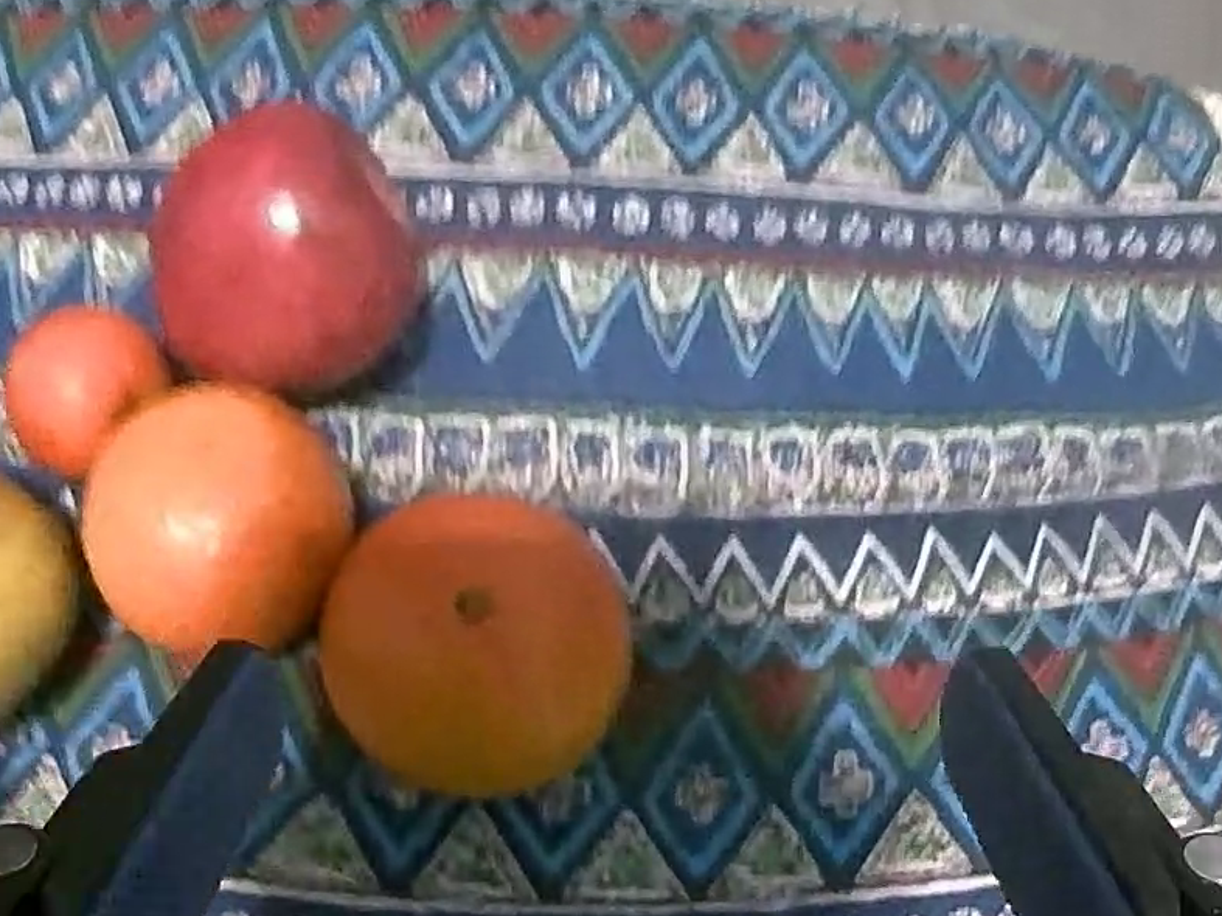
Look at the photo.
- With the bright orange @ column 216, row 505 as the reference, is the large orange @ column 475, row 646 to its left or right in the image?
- Right.
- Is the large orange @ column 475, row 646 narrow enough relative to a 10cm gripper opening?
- Yes.
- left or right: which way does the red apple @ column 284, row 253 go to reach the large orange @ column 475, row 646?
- Right.
